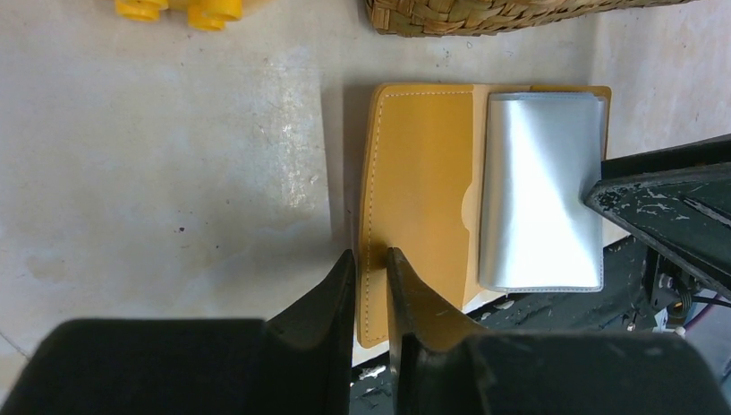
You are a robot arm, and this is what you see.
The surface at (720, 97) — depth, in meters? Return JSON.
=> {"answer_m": 0.344}
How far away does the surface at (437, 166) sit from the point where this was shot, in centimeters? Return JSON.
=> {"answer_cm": 15.8}
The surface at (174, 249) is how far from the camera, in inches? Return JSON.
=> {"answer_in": 4.7}
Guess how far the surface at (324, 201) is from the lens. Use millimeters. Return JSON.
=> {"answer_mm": 144}
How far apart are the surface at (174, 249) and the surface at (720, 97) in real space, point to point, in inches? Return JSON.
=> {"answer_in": 18.1}
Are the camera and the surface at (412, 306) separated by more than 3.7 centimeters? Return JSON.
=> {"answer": true}
